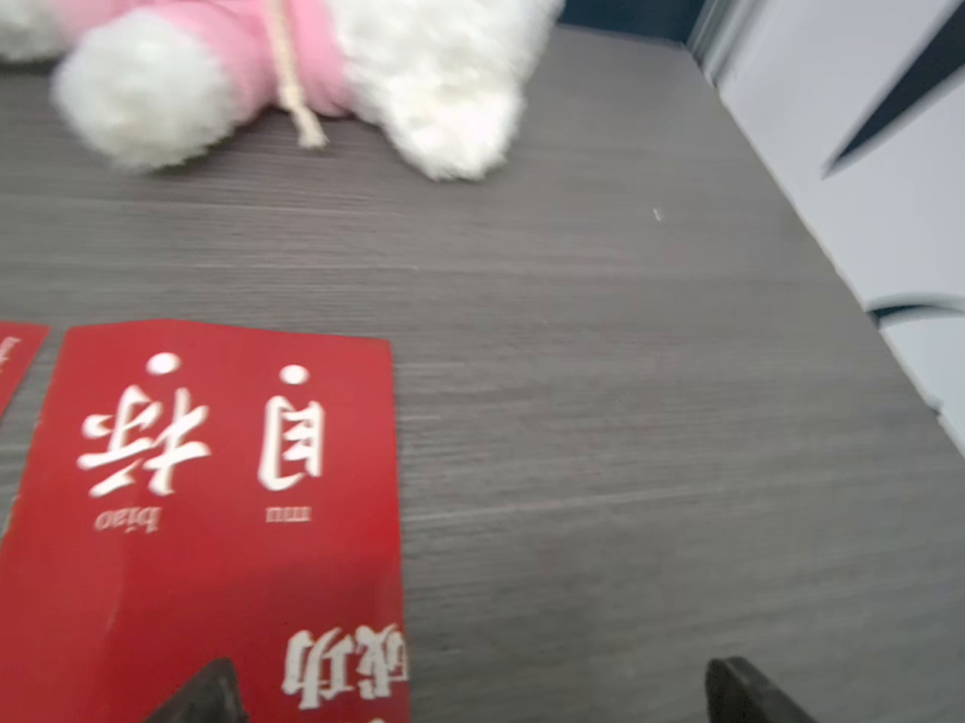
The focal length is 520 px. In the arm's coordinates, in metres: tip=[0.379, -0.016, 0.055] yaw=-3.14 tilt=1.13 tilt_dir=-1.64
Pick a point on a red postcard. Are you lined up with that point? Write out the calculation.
Red postcard: at (204, 535)
Where the gripper would land, going straight down: (466, 715)
Error right in the picture ≈ -0.073 m
Error up in the picture ≈ 0.036 m
Picture right, in the arm's axes = (cos(yaw), sin(yaw)) = (cos(-3.14), sin(-3.14)) = (-1.000, -0.002)
Picture up, in the arm's axes = (-sin(yaw), cos(yaw)) = (0.002, -1.000)
Move = error right · picture right + error up · picture up = -0.073 · (-1.000, -0.002) + 0.036 · (0.002, -1.000) = (0.073, -0.036) m
Goal = tip + move = (0.379, -0.016) + (0.073, -0.036) = (0.452, -0.052) m
Distance to move = √(0.073² + (-0.036)²) = 0.081 m
Lined up (within 0.02 m)? 0.081 ≥ 0.02, so no
